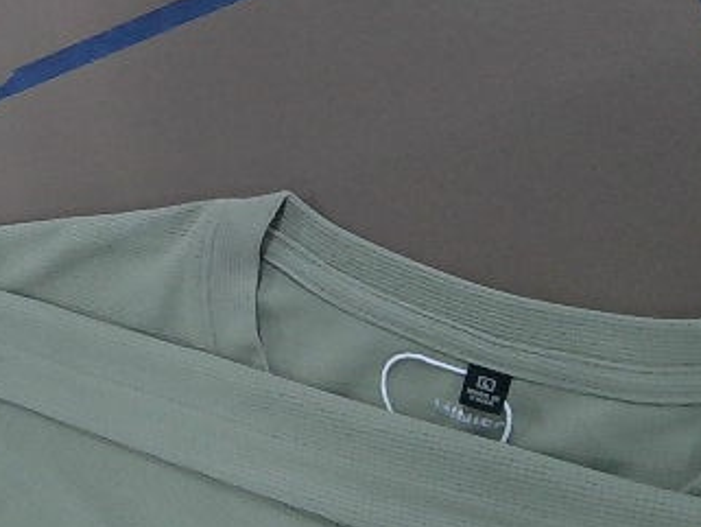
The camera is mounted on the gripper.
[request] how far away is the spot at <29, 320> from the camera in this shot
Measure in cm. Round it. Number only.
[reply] 39
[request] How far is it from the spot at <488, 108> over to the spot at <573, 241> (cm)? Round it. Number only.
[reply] 5
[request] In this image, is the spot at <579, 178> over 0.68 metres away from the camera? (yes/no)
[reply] no
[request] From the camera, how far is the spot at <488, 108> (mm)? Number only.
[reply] 352
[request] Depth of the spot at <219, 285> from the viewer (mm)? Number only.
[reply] 373
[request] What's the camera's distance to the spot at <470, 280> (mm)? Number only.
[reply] 351
